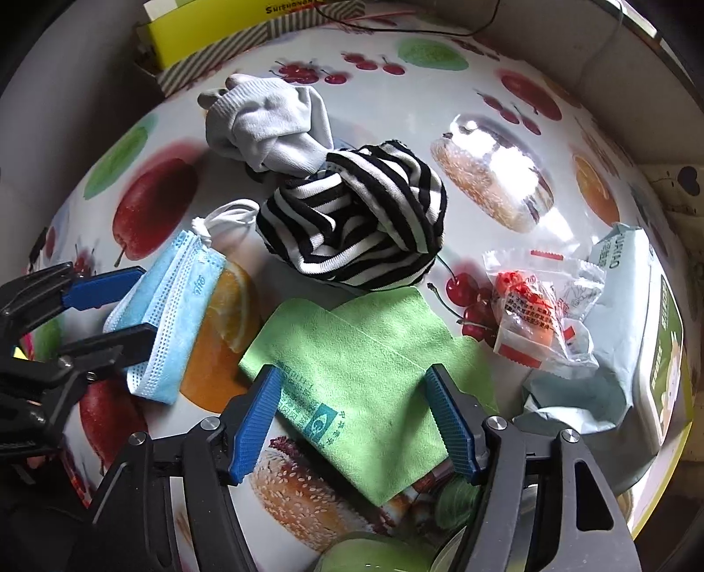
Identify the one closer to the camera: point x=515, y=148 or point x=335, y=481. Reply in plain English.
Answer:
Looks like point x=335, y=481.
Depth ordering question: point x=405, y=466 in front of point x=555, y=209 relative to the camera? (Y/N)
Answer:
Y.
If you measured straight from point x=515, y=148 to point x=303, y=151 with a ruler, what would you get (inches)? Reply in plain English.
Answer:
I'd say 6.5 inches.
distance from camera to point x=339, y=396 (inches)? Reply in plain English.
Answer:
Point x=339, y=396 sits about 4.6 inches away.
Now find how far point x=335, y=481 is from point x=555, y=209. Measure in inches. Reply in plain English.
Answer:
Estimated: 8.9 inches.
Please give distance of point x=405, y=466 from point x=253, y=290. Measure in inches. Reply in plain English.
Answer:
It's about 4.5 inches.
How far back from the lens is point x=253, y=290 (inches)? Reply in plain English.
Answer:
5.2 inches, roughly.
